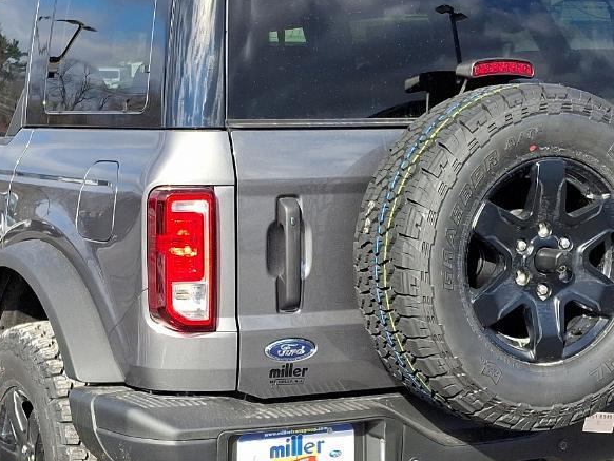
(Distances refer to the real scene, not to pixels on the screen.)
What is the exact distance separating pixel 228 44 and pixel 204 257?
1.90 feet

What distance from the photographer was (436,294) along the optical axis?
3.01 m

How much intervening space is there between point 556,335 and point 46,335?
145cm

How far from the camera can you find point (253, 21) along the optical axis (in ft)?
10.9

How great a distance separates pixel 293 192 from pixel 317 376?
49cm

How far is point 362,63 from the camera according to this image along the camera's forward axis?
345 cm

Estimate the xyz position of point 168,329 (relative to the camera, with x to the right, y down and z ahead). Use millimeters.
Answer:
(-351, 251, 3155)

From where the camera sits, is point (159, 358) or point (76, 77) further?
point (76, 77)

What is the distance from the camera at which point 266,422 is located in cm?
312

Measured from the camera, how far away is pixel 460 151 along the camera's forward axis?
304 cm

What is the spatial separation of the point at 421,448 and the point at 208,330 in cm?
65

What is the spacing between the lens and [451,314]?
3018mm

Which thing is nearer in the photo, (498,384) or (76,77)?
(498,384)

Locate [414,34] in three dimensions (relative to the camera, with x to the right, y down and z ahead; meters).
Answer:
(0.30, -0.55, 3.54)

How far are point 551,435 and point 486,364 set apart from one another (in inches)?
22.0

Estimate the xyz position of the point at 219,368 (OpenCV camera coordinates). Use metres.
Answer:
(-0.22, 0.35, 3.16)

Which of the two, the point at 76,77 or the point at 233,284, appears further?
the point at 76,77

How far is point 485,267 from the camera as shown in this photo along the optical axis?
3188mm

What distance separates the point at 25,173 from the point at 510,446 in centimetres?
164

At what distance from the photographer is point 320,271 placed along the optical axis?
3.24m

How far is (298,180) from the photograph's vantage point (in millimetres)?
3192
